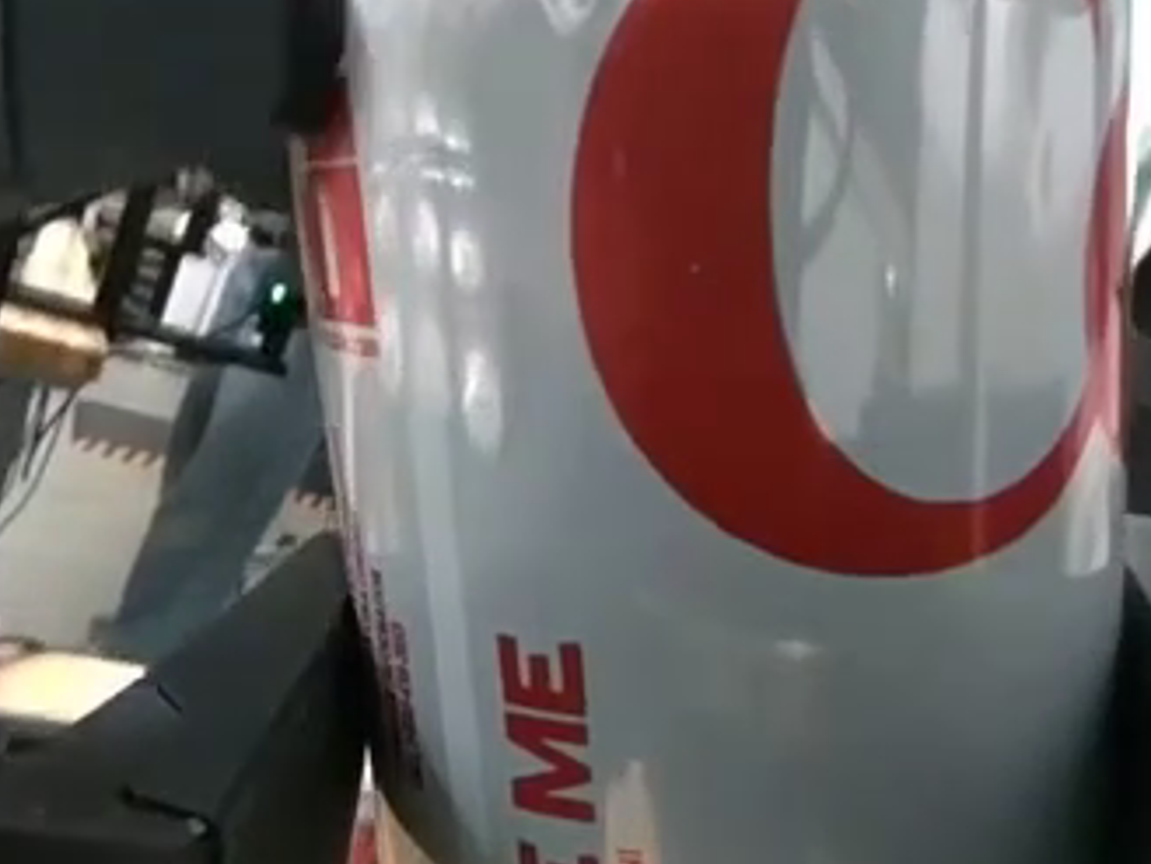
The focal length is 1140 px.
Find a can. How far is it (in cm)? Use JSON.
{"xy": [715, 169], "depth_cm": 6.7}
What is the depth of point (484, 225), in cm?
7.3
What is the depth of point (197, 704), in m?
0.081
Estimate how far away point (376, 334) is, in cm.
8.1
